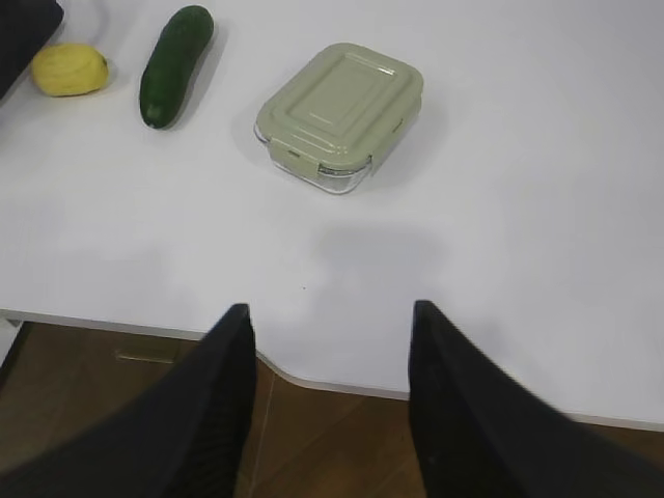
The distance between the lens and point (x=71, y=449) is 6.6 cm.
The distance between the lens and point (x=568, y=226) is 42.4 cm.
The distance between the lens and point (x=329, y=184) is 41.5 cm.
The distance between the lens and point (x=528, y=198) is 44.0 cm.
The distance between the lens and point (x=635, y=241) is 41.8 cm.
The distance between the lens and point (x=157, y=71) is 46.8 cm.
